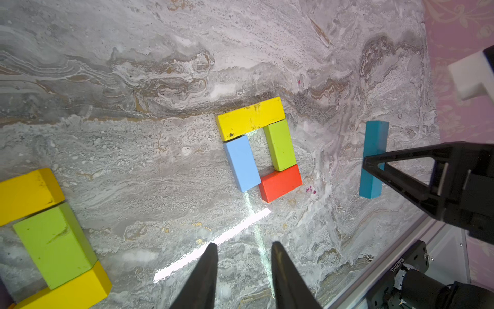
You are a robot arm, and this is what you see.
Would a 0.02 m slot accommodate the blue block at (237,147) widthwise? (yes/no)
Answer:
No.
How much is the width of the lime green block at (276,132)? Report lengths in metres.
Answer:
0.033
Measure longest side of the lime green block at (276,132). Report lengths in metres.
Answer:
0.060
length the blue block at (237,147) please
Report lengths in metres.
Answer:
0.060
